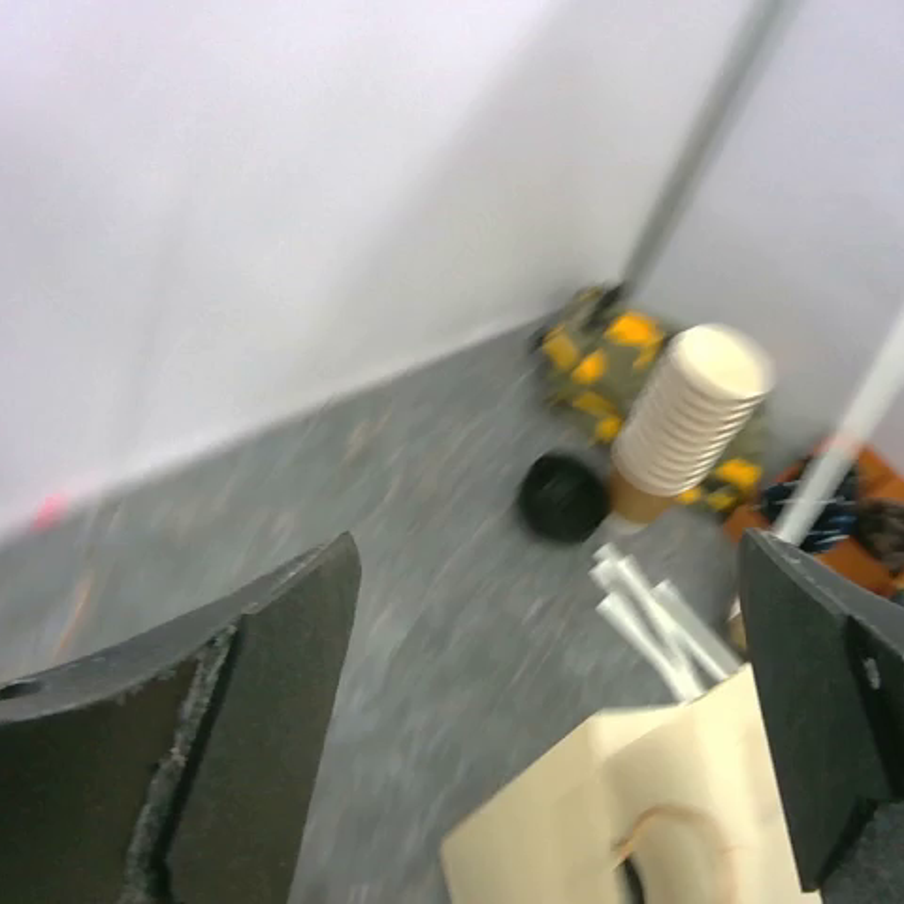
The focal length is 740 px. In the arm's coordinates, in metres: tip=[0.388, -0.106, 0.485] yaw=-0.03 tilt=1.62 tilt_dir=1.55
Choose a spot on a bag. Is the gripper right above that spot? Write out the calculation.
Bag: pixel (665, 786)
Where the gripper would land: below the picture
Error right in the picture ≈ 0.135 m
Error up in the picture ≈ 0.041 m
Picture right, in the arm's axes = (cos(yaw), sin(yaw)) = (cos(-0.03), sin(-0.03)) = (1.000, -0.030)
Picture up, in the arm's axes = (-sin(yaw), cos(yaw)) = (0.030, 1.000)
Move = error right * picture right + error up * picture up = 0.135 * (1.000, -0.030) + 0.041 * (0.030, 1.000) = (0.136, 0.037) m
Goal = tip + move = (0.388, -0.106) + (0.136, 0.037) = (0.524, -0.069) m
Distance to move = sqrt(0.136^2 + 0.037^2) = 0.141 m
Lined up (within 0.02 m)? 0.141 >= 0.02, so no
